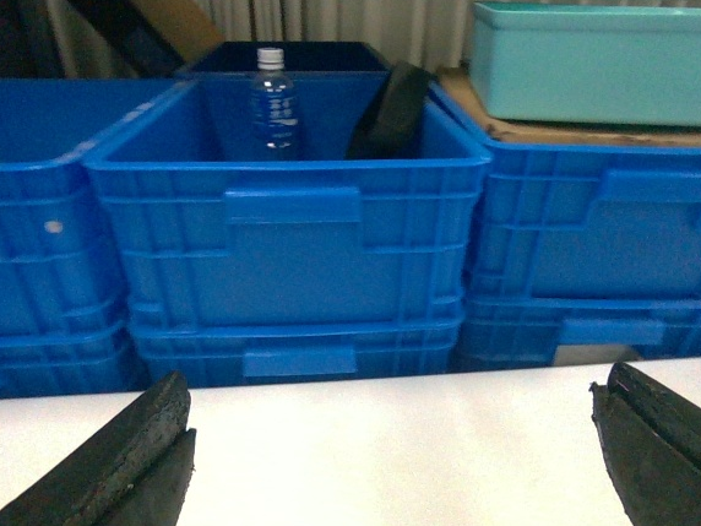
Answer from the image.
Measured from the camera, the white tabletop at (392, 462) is 38.6 cm away.
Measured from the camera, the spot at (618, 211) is 45.1 cm away.
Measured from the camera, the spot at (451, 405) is 43.6 cm away.
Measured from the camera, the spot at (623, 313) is 50.5 cm away.
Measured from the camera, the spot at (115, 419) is 8.6 cm away.
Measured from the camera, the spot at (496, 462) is 38.7 cm away.
